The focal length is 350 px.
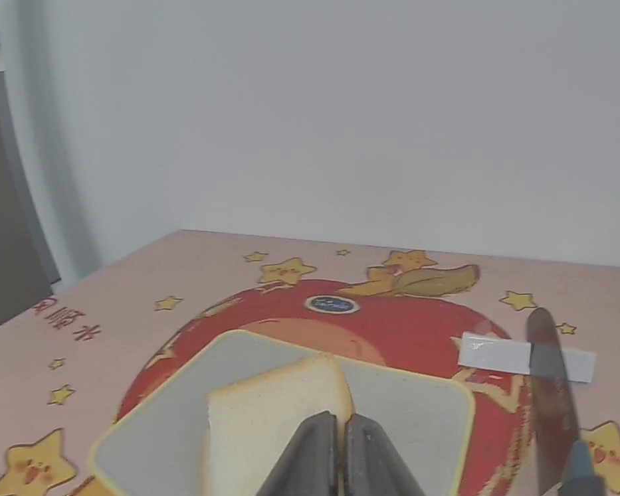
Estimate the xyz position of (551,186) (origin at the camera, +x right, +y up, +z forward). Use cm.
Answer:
(30.4, 7.9, 37.5)

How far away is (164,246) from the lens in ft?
2.034

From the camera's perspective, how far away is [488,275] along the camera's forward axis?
0.400m

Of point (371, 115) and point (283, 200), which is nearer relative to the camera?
point (371, 115)

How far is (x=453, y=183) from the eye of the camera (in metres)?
0.435

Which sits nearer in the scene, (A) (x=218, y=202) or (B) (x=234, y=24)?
(B) (x=234, y=24)

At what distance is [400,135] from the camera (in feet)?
1.458

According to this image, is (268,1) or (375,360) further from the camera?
(268,1)

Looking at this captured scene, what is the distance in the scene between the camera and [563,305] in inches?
12.50

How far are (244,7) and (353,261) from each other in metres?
0.424

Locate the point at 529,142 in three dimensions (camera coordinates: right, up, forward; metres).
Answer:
(0.269, 0.132, 0.370)

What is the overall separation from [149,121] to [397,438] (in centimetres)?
69.0

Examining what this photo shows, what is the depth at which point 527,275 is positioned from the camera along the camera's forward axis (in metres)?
0.385

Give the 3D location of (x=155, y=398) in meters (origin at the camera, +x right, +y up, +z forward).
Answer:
(-0.134, -0.129, 0.274)

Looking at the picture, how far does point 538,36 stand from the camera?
31.9cm

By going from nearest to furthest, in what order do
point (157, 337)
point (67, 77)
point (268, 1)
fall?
point (157, 337) → point (268, 1) → point (67, 77)

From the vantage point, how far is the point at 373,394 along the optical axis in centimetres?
25.5

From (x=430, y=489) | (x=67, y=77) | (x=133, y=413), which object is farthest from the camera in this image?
(x=67, y=77)

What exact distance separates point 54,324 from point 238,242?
12.24 inches

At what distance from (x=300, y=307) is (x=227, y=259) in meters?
0.190

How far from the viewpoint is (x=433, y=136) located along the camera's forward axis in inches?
16.70

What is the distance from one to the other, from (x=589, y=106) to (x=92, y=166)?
3.255 feet

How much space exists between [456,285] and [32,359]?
506mm
